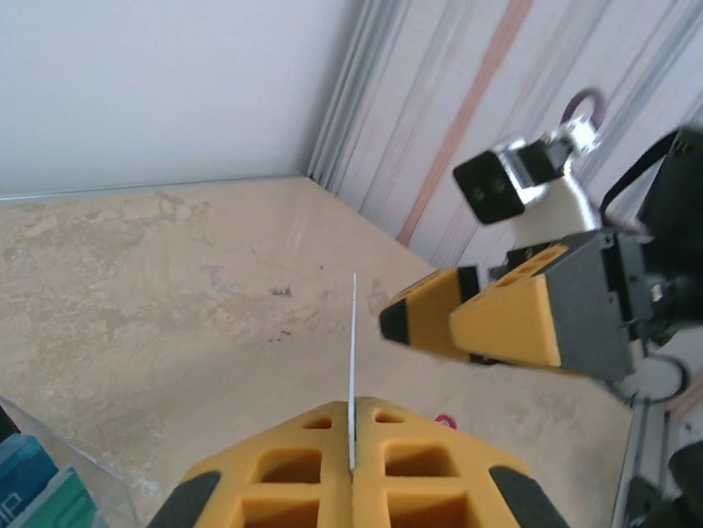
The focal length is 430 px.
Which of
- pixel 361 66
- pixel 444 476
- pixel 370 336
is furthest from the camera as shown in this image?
pixel 361 66

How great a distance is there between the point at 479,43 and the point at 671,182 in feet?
1.922

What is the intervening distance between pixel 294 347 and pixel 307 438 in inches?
16.51

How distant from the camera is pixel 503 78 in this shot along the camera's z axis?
2.318 feet

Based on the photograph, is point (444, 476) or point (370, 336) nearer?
point (444, 476)

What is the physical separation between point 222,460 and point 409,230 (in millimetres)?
818

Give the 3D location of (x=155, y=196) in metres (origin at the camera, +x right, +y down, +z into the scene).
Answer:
(-0.287, -0.097, 0.638)

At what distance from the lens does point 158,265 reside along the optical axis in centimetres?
51.4

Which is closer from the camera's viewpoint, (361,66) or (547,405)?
(547,405)

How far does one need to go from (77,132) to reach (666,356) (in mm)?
933

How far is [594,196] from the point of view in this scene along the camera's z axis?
65.9cm

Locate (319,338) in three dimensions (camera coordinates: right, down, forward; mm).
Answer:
(-33, 92, 511)

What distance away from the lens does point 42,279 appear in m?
0.433

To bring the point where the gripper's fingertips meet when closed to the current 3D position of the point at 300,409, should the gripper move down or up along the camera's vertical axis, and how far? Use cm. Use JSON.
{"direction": "down", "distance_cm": 11.0}

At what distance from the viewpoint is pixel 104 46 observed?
1.873ft

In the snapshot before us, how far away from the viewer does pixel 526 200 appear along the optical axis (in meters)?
0.235

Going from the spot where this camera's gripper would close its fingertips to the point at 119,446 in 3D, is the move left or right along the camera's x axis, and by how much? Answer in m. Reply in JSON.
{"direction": "left", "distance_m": 0.176}

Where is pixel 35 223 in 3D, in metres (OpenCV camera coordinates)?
(-0.365, -0.044, 0.496)

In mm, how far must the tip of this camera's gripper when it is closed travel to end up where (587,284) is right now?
127

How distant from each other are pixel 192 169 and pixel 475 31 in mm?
555

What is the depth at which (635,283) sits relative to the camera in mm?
191

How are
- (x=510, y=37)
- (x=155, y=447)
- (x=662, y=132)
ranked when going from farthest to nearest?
(x=510, y=37)
(x=662, y=132)
(x=155, y=447)

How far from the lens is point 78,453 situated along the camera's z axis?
30.7 centimetres

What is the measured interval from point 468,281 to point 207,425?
25.6 cm

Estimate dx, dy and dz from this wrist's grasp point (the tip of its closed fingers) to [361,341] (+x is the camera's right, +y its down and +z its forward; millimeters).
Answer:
(18, 65, 438)

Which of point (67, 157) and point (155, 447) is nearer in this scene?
point (155, 447)

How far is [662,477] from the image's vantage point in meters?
0.520
